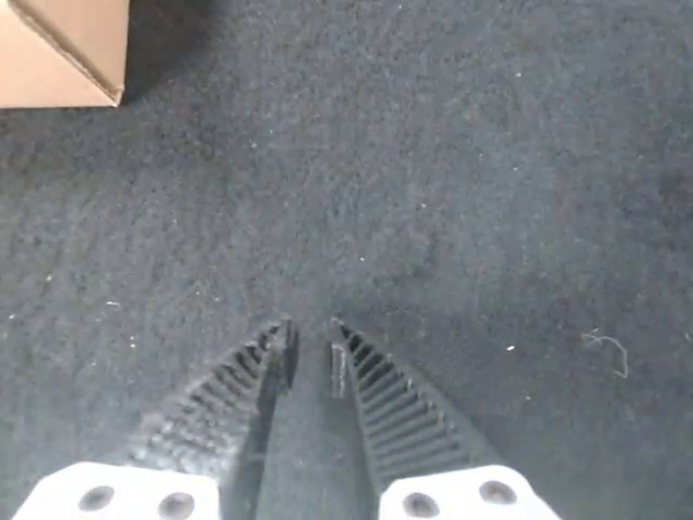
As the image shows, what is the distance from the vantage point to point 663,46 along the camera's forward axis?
147 mm

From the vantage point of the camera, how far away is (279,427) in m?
0.128

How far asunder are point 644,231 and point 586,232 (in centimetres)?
1.5

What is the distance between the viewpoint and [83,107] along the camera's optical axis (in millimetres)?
144

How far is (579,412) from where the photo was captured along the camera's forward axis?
12.6 cm

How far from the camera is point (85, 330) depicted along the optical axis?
0.134 meters

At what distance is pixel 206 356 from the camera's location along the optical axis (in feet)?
0.433

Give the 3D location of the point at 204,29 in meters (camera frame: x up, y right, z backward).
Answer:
(0.067, -0.040, -0.147)

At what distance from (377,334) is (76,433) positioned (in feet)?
0.277

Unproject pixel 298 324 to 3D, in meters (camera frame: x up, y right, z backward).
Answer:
(-0.019, -0.011, -0.131)

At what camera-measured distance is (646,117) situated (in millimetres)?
140

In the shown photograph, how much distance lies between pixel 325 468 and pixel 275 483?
0.52 inches

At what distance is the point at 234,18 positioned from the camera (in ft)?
0.482

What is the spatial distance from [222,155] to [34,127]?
59mm
